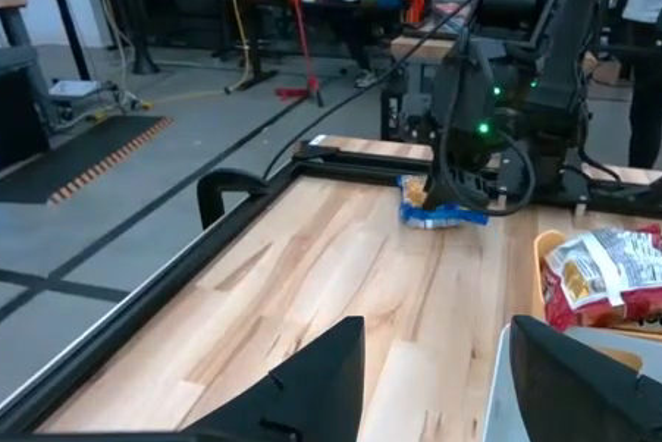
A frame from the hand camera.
Relative to the gripper, which way, left or right in the camera view, is the red Maruchan packet at (615, 281)'s sideways misalignment?
right
If something struck the red Maruchan packet at (615, 281) on its left as seen in the photo, would the red Maruchan packet at (615, 281) move toward the middle or the edge of the frame?
the edge
